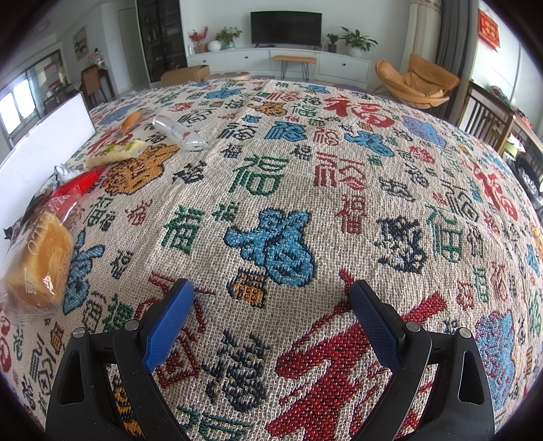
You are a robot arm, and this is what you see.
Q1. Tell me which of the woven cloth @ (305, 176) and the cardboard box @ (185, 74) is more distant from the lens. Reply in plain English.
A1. Of the pair the woven cloth @ (305, 176) and the cardboard box @ (185, 74), the one farther out is the cardboard box.

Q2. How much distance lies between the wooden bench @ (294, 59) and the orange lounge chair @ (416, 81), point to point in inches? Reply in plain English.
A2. Measured in 3D, the distance from the wooden bench @ (294, 59) to the orange lounge chair @ (416, 81) is 51.2 in.

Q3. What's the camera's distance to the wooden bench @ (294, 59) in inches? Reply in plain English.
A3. The camera's distance to the wooden bench @ (294, 59) comes out to 69.3 in.

